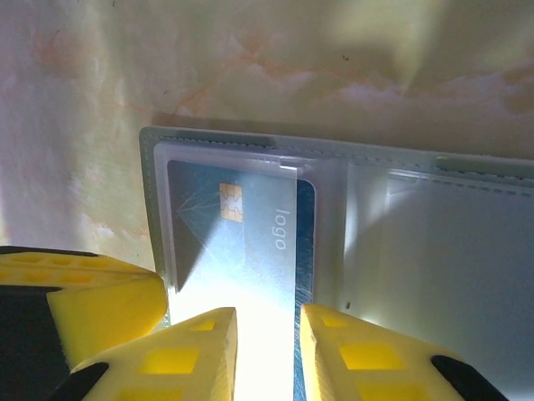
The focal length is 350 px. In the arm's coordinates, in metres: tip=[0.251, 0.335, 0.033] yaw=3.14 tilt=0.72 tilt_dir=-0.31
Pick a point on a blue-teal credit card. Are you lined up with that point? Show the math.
Blue-teal credit card: pixel (242, 229)
Going straight down, the gripper lands at: (286, 309)
Offset right in the image: about -0.014 m
Offset up in the image: about 0.021 m
Image right, in the arm's axes = (cos(yaw), sin(yaw)) = (cos(3.14), sin(3.14)) = (-1.000, 0.002)
Image up, in the arm's axes = (-sin(yaw), cos(yaw)) = (-0.002, -1.000)
Move = offset right * image right + offset up * image up = -0.014 * (-1.000, 0.002) + 0.021 * (-0.002, -1.000) = (0.014, -0.021) m
Goal = tip + move = (0.251, 0.335) + (0.014, -0.021) = (0.265, 0.314) m
Distance to move = sqrt(0.014^2 + (-0.021)^2) = 0.025 m
Lined up (within 0.02 m)? 0.025 >= 0.02, so no
